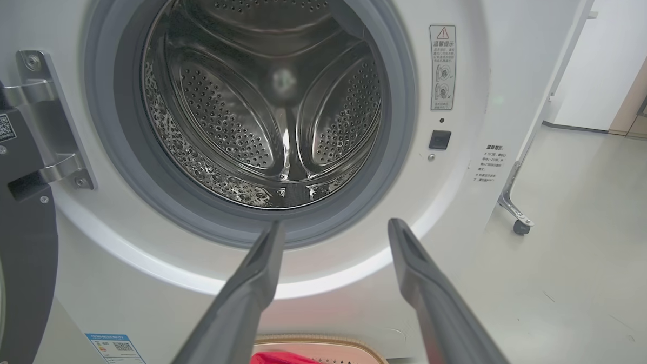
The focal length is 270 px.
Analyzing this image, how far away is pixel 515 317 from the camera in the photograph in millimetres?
623

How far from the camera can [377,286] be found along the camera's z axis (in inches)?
14.65

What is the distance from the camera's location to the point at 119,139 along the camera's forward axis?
262 mm

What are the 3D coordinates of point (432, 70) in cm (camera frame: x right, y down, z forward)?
(10.6, -10.8, 25.0)

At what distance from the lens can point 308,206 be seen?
1.207 ft

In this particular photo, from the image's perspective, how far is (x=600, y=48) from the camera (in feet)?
6.686

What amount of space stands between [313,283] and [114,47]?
13.60 inches

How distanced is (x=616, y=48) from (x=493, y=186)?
122.22 inches

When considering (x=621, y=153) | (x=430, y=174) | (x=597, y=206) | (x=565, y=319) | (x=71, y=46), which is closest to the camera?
(x=71, y=46)

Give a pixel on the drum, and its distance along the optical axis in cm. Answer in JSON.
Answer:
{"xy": [267, 99], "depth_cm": 53.4}

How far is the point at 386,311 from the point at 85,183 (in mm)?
428

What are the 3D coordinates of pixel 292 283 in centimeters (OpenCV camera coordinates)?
(-4.4, 14.6, 37.9)

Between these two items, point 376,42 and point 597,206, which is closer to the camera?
point 376,42

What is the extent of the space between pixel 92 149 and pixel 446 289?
0.338 meters

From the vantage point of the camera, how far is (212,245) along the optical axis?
0.342 metres

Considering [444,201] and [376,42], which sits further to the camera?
[444,201]

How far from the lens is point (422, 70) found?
0.818ft

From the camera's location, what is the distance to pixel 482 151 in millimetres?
278
